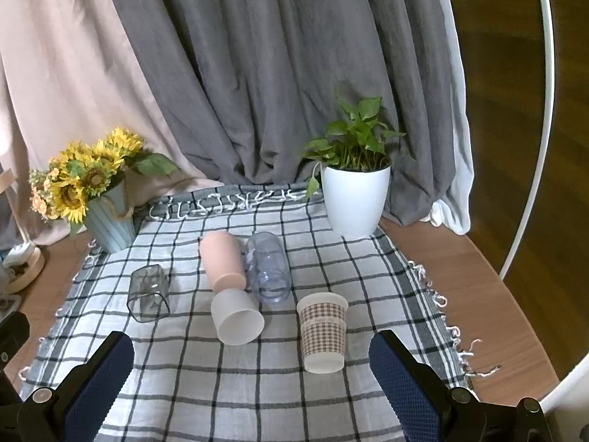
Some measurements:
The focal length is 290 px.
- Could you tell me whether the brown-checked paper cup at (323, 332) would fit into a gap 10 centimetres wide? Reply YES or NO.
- YES
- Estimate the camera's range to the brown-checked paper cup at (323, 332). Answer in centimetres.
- Looks like 35 centimetres.
